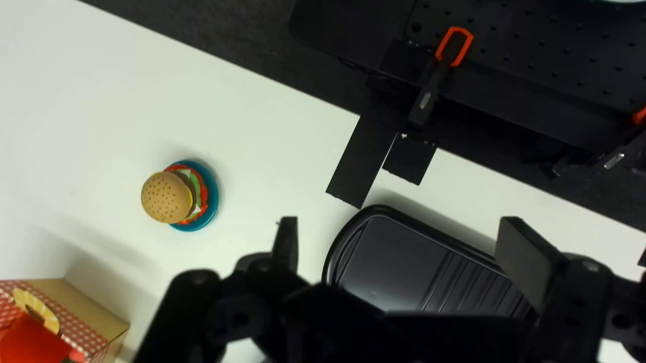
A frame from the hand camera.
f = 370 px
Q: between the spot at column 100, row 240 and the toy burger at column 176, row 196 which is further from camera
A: spot at column 100, row 240
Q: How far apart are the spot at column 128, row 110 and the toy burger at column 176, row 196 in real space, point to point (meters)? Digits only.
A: 0.182
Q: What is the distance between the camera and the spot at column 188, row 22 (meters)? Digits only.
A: 1.525
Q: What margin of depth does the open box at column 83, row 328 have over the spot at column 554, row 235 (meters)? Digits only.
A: 0.074
